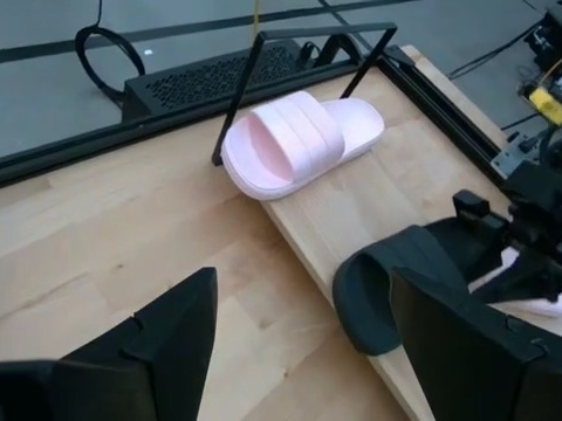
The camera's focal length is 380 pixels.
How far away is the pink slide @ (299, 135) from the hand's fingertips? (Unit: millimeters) 291
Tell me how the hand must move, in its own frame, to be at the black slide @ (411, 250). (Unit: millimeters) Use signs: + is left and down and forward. [-128, 105, 242]
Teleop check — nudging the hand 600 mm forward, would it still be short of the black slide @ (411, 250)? No.
